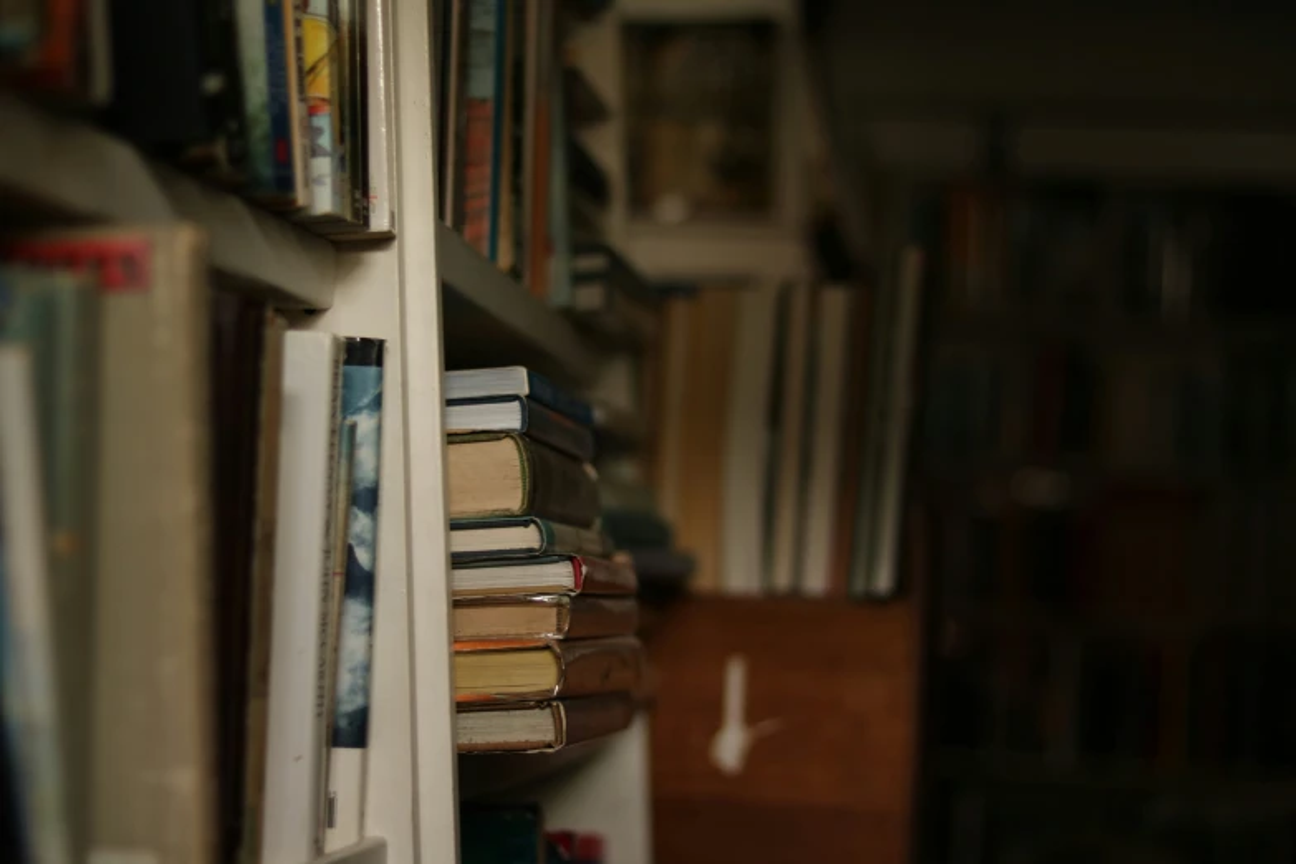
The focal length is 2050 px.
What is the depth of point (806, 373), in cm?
177.0
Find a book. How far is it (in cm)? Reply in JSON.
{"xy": [356, 591], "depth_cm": 105.5}
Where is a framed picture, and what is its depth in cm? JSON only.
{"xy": [702, 120], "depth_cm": 210.0}
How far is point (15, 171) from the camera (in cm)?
83.7
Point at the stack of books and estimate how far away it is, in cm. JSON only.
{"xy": [532, 571], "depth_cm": 115.6}
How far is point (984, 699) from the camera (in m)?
2.823
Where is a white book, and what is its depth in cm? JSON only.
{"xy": [896, 429], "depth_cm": 173.2}
